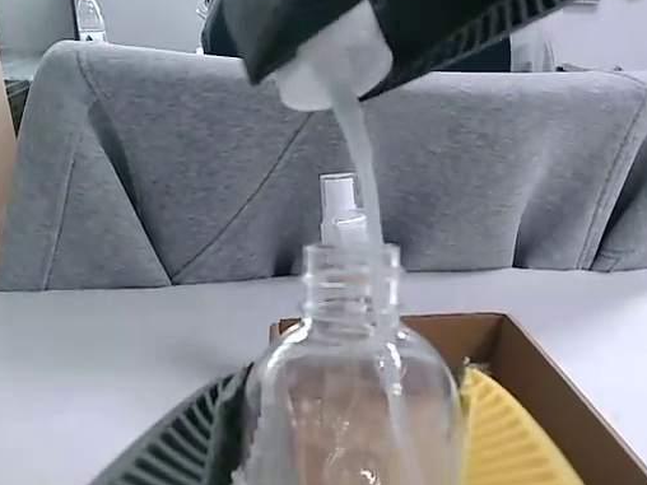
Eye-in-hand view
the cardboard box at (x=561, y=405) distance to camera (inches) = 12
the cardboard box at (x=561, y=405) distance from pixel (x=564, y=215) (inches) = 10
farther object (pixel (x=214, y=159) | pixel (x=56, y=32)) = pixel (x=56, y=32)
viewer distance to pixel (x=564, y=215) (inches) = 21
